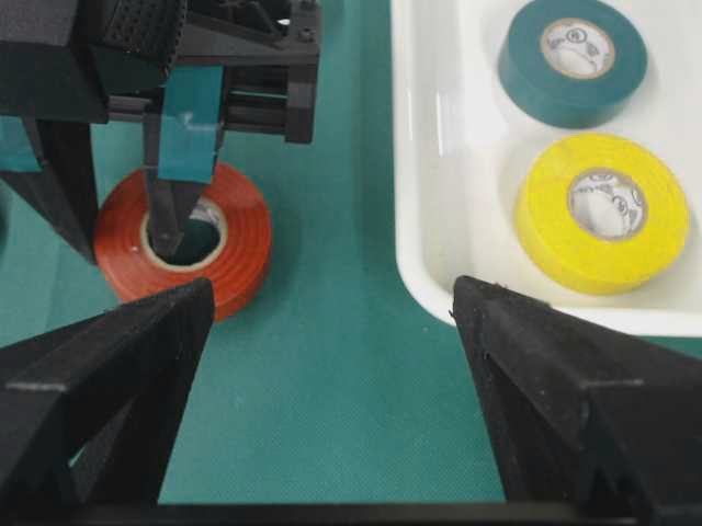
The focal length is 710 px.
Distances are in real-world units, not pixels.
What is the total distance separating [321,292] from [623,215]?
0.141 meters

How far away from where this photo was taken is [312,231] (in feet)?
1.032

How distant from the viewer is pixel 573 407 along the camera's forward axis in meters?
0.092

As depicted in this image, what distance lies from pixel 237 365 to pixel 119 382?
0.185 m

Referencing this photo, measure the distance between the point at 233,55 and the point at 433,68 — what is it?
163 mm

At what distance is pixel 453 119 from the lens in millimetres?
342

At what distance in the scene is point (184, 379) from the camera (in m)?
0.138

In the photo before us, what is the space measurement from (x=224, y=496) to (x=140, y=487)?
0.158 meters

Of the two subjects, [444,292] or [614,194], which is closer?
[444,292]

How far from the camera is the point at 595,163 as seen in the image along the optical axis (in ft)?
1.041

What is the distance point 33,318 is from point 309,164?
0.135m

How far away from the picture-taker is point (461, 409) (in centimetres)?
28.8

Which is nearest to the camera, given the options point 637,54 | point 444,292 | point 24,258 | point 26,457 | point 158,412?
point 26,457

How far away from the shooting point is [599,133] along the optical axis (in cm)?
32.3

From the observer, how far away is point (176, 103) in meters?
0.220

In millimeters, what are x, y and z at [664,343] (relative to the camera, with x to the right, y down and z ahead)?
(137, 30, 306)

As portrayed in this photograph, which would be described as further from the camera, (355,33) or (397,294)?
(355,33)

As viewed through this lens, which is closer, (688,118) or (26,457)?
(26,457)

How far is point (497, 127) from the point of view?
343mm

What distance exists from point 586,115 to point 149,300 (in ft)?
0.865

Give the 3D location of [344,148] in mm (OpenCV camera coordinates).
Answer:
(-1, -59, 333)

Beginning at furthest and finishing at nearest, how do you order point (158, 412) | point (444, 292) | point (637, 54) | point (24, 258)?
point (637, 54) > point (24, 258) > point (444, 292) > point (158, 412)

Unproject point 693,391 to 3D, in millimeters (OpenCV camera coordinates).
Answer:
(42, 14, 86)
